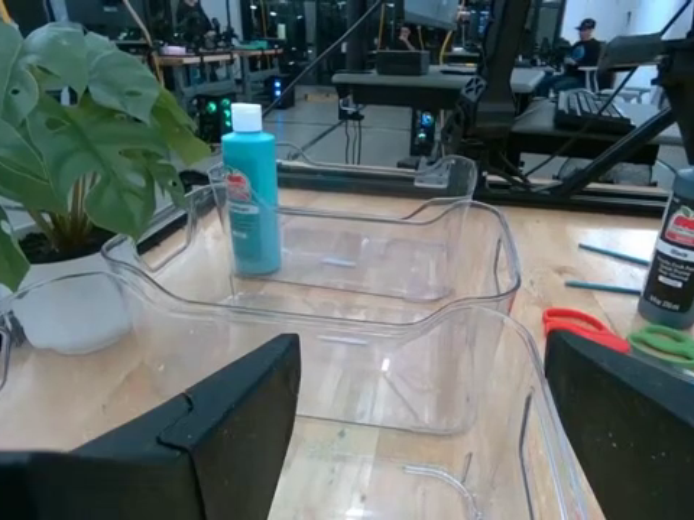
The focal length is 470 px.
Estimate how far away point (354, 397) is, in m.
0.309
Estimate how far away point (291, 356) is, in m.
0.097
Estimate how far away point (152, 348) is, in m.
0.320
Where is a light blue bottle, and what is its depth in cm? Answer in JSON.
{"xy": [249, 146], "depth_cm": 42.1}
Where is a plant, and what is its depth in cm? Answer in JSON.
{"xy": [70, 158], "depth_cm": 25.4}
